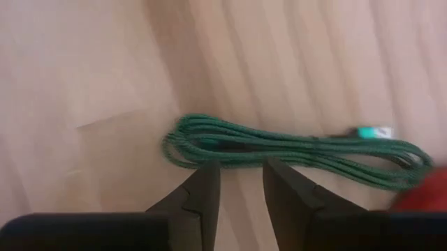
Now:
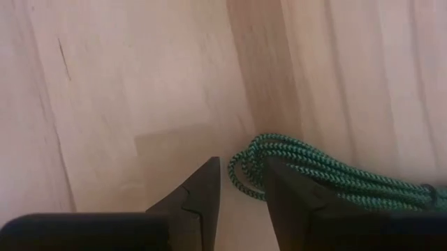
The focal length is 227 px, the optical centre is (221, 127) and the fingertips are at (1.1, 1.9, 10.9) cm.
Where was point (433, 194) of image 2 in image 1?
[316, 142]
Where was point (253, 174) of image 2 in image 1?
[181, 147]
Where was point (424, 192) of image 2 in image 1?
[310, 141]
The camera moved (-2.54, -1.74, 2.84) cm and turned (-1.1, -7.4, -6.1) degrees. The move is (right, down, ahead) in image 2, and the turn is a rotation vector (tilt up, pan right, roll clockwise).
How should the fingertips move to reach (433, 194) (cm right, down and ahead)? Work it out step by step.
Match in image 1: (316, 142)
Lens distortion: small
Without the rotation = (316, 142) rotated by (1.1, 7.4, 6.1) degrees = (350, 151)
Shift in x = 350 - 433 = -83 px
Pixels from centre = 350 - 221 = 129 px
Depth = (focal length · move right - pixels from centre · move ahead) / shift = (227 · (-2.54) - 129 · 2.84) / (-83) = (-576.58 - 366.36) / (-83) = -942.94 / (-83) = 11.4 cm
Right of the camera = (x - centre x) · depth / focal length = (433 - 221) · 11.4 / 227 = 10.6 cm
Down from the camera = (y - centre y) · depth / focal length = (194 - 127) · 11.4 / 227 = 3.4 cm
Offset = (right, down, depth) - fingertips = (10.6, 3.4, 11.4) - (1.1, 1.9, 10.9) = (9.5, 1.5, 0.5) cm
Would the fingertips close on that exact spot? no
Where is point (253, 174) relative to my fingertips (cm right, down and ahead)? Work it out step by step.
Match in image 1: (181, 147)
Lens distortion: small
Without the rotation = (181, 147) rotated by (1.1, 7.4, 6.1) degrees = (209, 140)
Shift in x = 209 - 253 = -44 px
Pixels from centre = 209 - 221 = -12 px
Depth = (focal length · move right - pixels from centre · move ahead) / shift = (227 · (-2.54) - (-12) · 2.84) / (-44) = (-576.58 - (-34.08)) / (-44) = -542.5 / (-44) = 12.3 cm
Right of the camera = (x - centre x) · depth / focal length = (253 - 221) · 12.3 / 227 = 1.7 cm
Down from the camera = (y - centre y) · depth / focal length = (174 - 127) · 12.3 / 227 = 2.5 cm
Offset = (right, down, depth) - fingertips = (1.7, 2.5, 12.3) - (1.1, 1.9, 10.9) = (0.6, 0.6, 1.4) cm
Would the fingertips close on that exact spot? maybe
